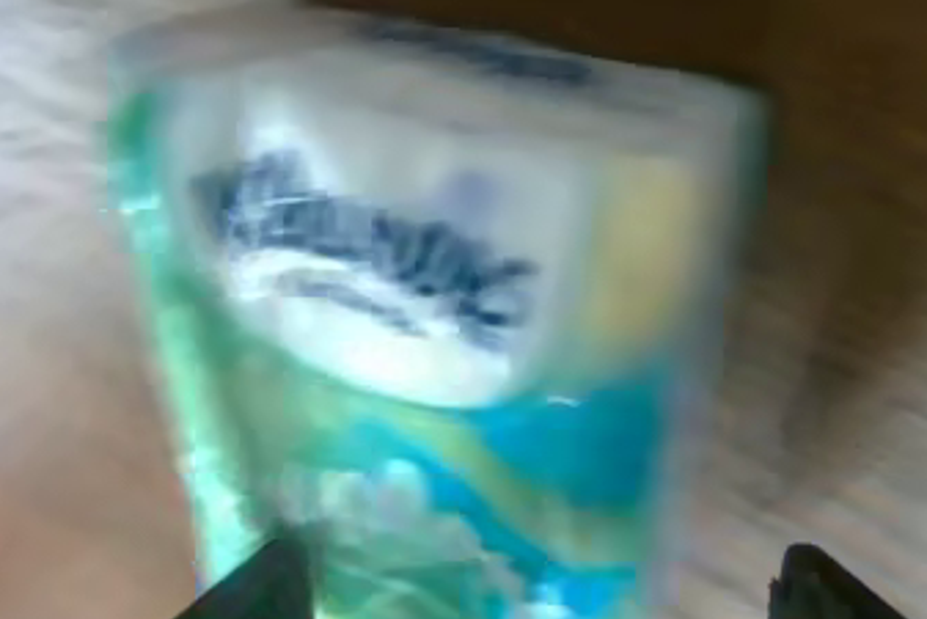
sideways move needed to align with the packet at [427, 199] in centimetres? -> Laterally, the packet at [427, 199] lies away from the gripper tips by 0.9 cm left.
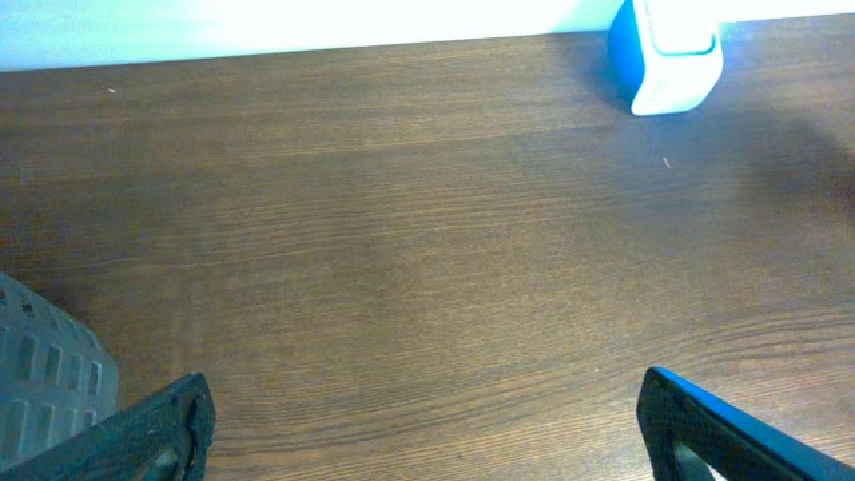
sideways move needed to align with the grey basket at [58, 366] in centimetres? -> Laterally, the grey basket lies away from the gripper tips by 22.4 cm left.
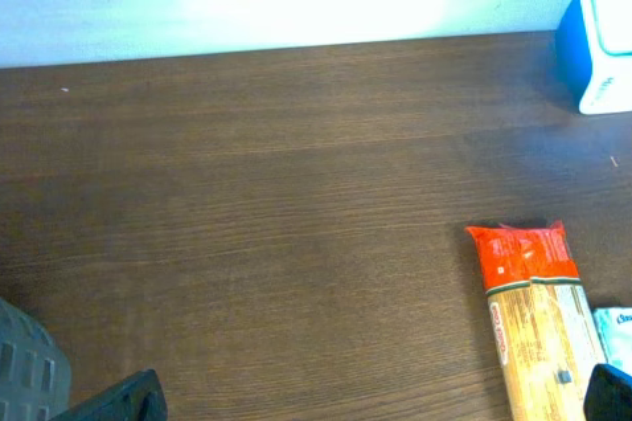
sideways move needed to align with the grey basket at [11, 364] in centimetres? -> Laterally, the grey basket lies away from the gripper tips by 22.3 cm left.
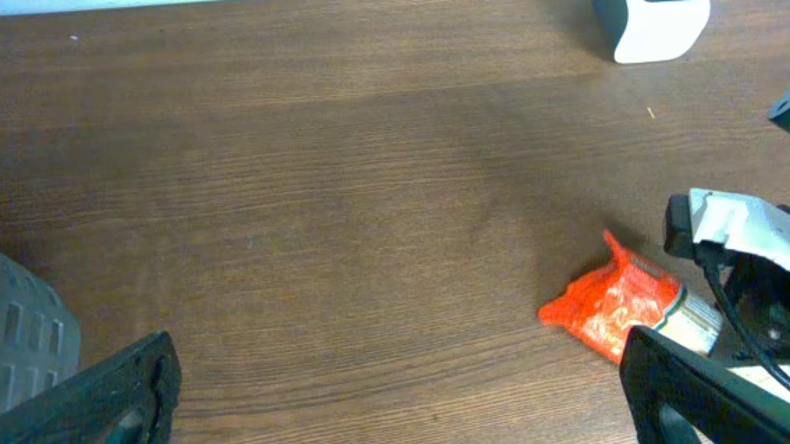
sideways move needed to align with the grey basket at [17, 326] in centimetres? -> Laterally, the grey basket lies away from the gripper tips by 22.3 cm left.
